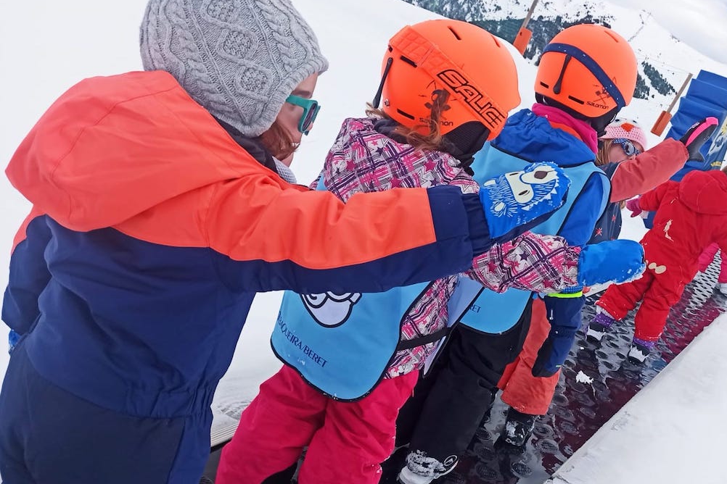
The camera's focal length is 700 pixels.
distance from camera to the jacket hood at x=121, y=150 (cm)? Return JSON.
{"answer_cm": 86.9}
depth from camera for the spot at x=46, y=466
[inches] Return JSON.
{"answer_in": 38.6}
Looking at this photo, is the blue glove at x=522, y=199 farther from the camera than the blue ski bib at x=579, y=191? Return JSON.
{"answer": false}
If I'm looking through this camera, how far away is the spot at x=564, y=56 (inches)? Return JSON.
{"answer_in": 69.2}
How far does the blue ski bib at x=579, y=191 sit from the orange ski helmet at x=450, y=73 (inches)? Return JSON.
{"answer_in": 18.4}
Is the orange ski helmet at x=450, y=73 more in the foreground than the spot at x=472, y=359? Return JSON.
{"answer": true}
